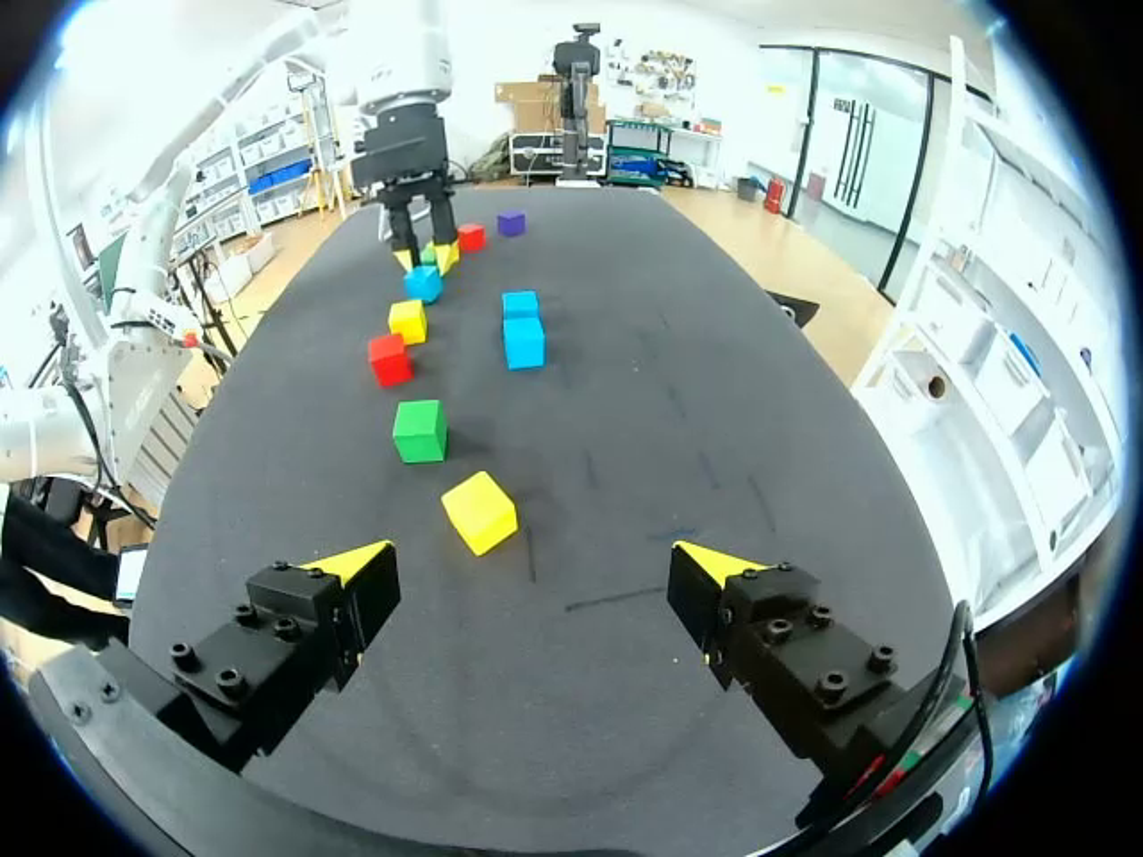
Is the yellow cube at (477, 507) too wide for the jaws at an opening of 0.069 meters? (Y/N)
N
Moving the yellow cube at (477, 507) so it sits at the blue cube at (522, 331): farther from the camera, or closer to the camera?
farther
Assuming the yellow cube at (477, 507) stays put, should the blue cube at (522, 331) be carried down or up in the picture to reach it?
down
